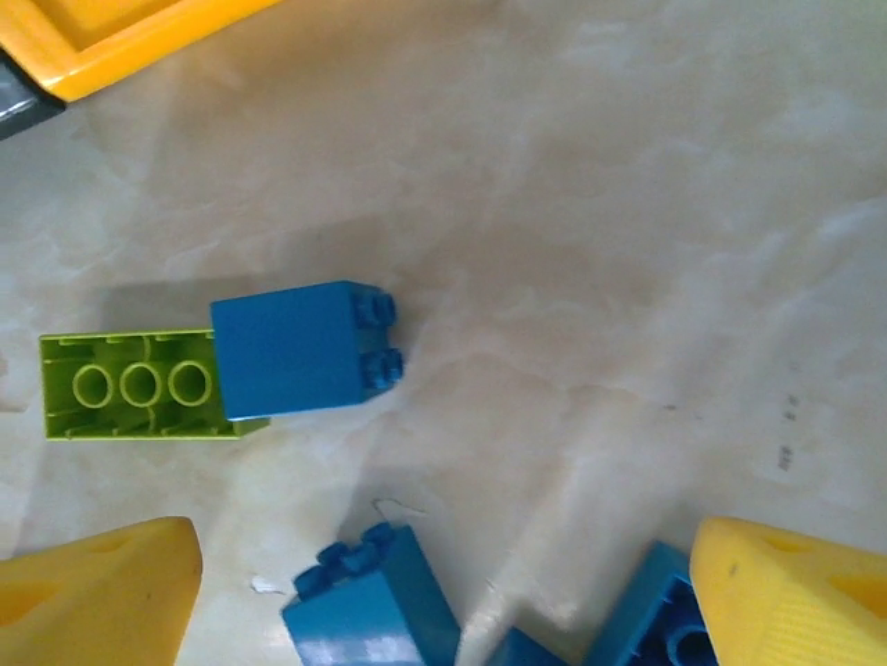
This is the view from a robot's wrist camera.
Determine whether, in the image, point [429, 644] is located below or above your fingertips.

Below

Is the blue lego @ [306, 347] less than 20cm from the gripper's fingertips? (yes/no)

Yes

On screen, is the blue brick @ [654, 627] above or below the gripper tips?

Below

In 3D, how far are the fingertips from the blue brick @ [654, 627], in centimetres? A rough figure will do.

8cm

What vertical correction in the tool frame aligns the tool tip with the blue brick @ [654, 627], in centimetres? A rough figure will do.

6cm down

